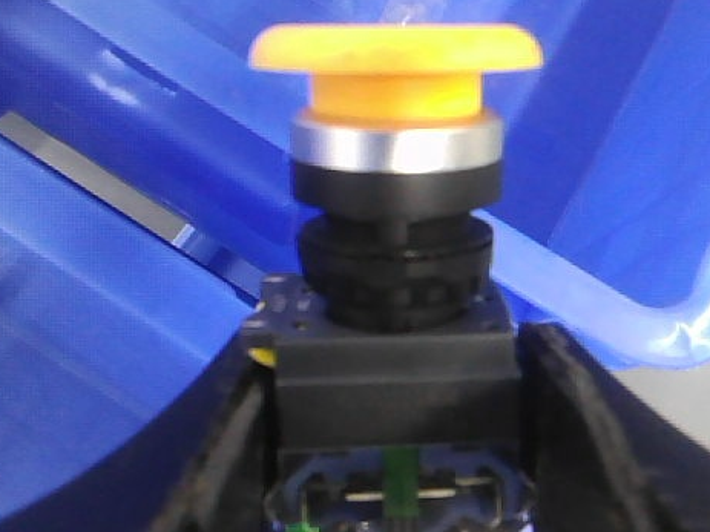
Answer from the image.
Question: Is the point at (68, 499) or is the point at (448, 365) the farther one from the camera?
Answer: the point at (448, 365)

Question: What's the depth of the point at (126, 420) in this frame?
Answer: 11.8 in

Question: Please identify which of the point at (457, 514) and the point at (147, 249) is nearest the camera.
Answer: the point at (457, 514)

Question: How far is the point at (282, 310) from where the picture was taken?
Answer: 4.2 in

